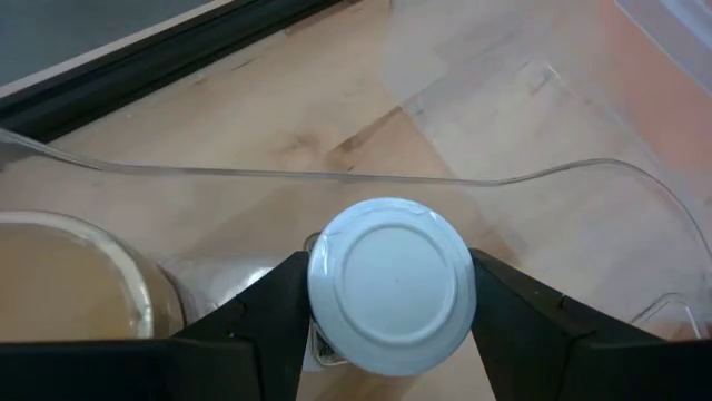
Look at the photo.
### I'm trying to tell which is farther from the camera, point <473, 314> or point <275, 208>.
point <275, 208>

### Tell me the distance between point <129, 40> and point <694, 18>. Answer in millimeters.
486

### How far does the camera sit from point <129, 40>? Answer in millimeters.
208

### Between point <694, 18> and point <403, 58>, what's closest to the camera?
point <403, 58>

